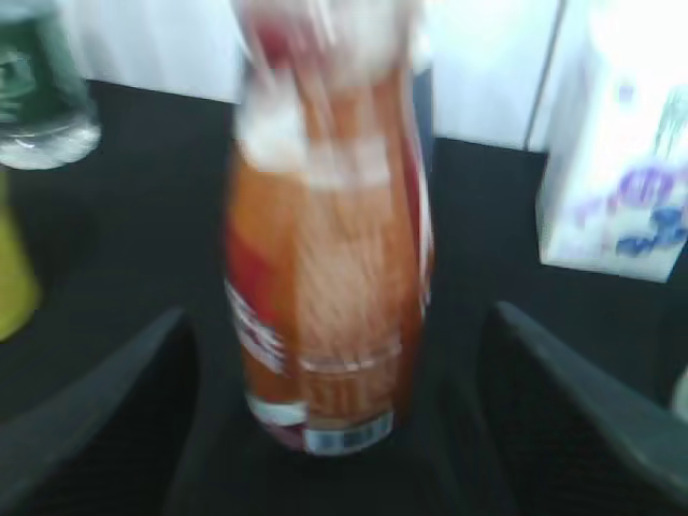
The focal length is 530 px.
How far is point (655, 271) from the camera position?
0.865 feet
